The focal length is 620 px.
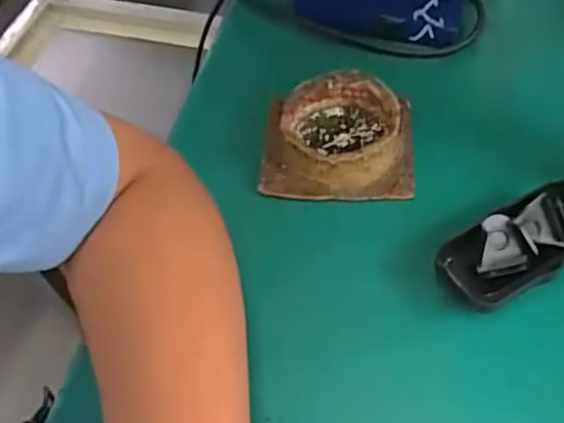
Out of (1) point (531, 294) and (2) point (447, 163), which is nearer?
(1) point (531, 294)

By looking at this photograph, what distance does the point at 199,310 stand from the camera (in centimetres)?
31.9

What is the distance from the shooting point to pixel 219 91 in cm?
69.7

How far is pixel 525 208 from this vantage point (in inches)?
15.26

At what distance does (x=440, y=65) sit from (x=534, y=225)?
21.0cm

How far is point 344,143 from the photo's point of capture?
465 mm

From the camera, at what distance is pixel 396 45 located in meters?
0.533

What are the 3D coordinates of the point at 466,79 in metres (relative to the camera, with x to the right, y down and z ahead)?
(0.182, -0.130, 0.596)

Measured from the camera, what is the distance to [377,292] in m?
0.411

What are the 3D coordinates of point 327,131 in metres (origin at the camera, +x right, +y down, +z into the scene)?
(0.036, -0.061, 0.469)

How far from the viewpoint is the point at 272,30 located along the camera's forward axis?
580 millimetres

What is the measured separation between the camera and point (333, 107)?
0.483 metres

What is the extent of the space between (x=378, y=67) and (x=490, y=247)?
221 mm

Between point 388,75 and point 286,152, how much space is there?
0.524ft

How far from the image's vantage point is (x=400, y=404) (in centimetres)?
38.2

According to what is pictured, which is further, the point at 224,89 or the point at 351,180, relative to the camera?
the point at 224,89

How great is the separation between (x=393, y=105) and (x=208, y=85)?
31.5 centimetres

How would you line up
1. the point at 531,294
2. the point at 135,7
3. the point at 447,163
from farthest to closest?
the point at 135,7
the point at 447,163
the point at 531,294

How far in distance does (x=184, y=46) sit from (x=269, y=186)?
53.0 centimetres

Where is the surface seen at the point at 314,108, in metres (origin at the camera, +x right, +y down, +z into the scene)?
(0.026, -0.079, 0.477)

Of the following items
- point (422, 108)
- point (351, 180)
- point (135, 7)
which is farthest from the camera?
point (135, 7)

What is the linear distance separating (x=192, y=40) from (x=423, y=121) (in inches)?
16.07
